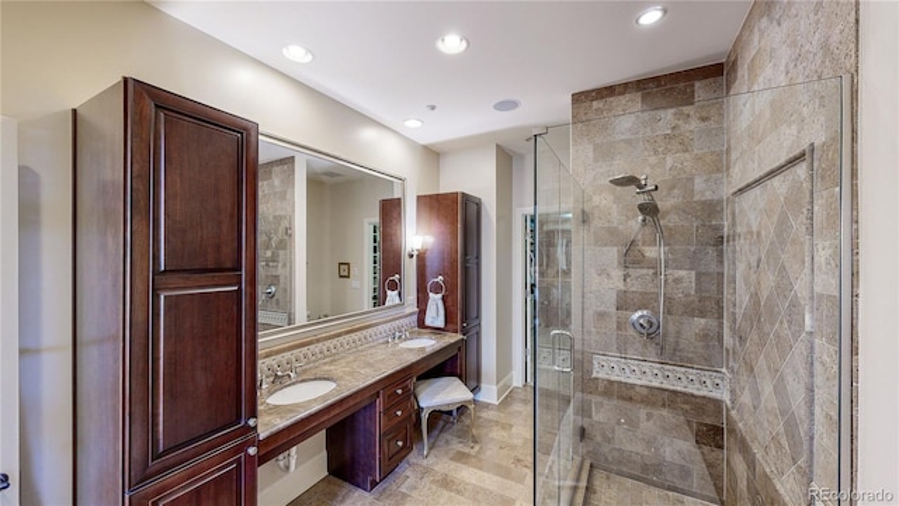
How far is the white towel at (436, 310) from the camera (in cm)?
333.0
